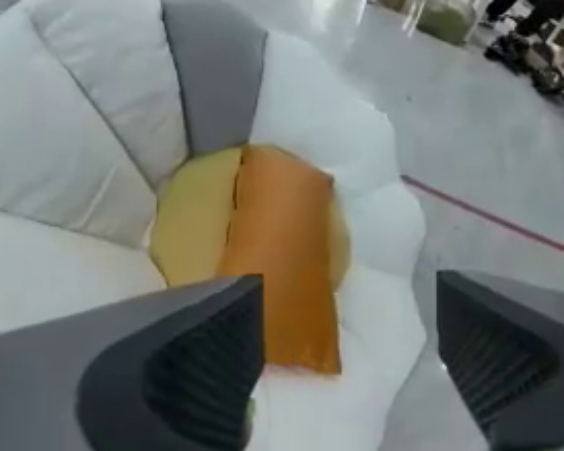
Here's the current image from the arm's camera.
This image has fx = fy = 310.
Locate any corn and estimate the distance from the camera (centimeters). No corn in view, so I can't say.
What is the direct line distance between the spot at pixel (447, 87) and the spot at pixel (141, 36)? ~138 cm
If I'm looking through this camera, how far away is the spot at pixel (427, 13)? ~145 cm
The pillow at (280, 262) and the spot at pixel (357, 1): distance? ~201 cm
